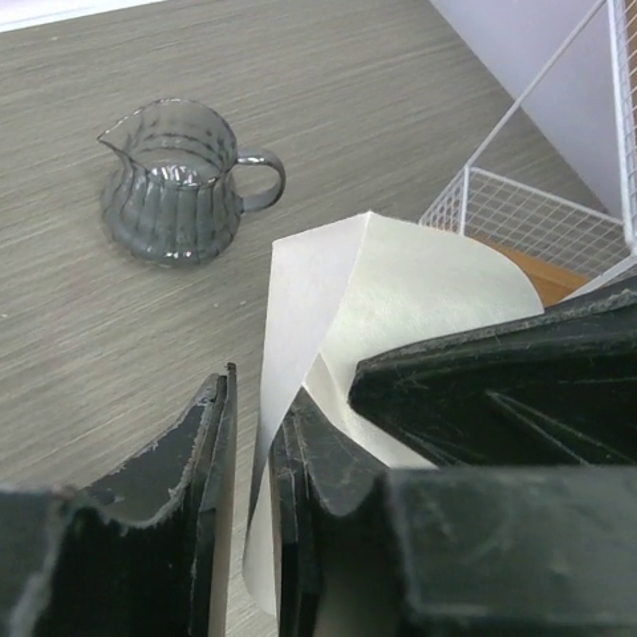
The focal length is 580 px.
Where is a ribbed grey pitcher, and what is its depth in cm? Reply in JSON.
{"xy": [174, 206], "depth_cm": 40.2}
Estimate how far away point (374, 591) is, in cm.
3.9
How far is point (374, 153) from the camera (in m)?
0.560
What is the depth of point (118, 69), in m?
0.529
